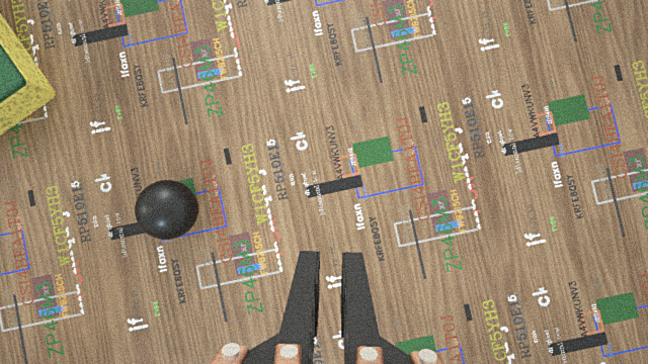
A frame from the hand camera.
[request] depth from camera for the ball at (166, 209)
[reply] 26.9 cm
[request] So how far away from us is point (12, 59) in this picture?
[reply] 28.6 cm
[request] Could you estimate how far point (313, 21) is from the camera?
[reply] 31.6 cm
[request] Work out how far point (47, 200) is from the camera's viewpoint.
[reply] 31.2 cm
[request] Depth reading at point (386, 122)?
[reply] 31.2 cm
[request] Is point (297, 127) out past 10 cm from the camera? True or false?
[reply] true
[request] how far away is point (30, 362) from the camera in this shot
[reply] 30.7 cm
